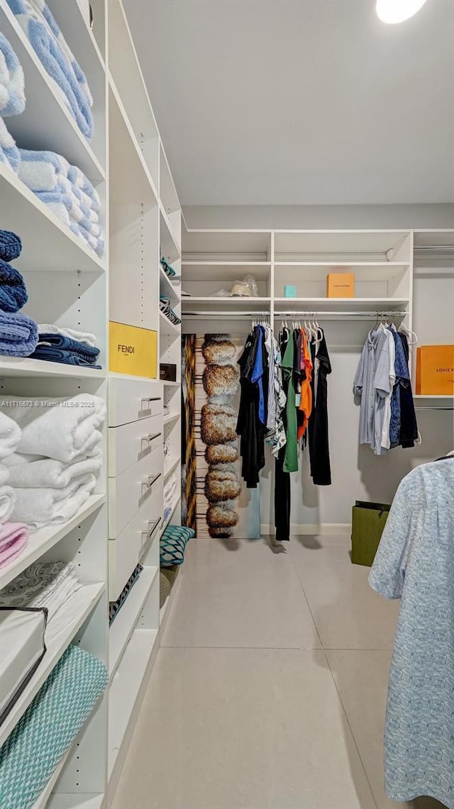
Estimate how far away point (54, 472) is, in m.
0.825
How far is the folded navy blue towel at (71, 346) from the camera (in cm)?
87.0
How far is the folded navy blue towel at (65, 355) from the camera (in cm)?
84.8
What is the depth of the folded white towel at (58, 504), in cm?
81.1
